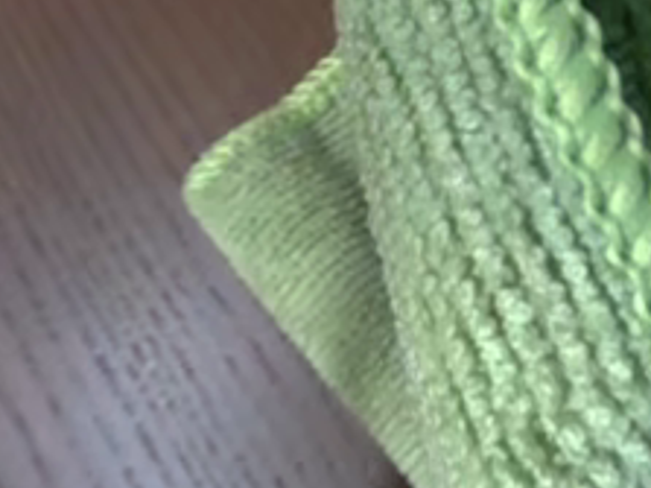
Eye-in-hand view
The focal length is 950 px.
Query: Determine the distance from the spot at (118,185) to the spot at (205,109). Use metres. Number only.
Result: 0.020
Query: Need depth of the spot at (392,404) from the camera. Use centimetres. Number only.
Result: 15.5
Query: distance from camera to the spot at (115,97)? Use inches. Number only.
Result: 7.3
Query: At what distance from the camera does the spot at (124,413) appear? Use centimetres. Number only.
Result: 17.6
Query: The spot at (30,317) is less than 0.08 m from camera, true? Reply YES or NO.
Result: NO
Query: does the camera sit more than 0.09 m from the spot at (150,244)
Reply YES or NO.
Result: YES
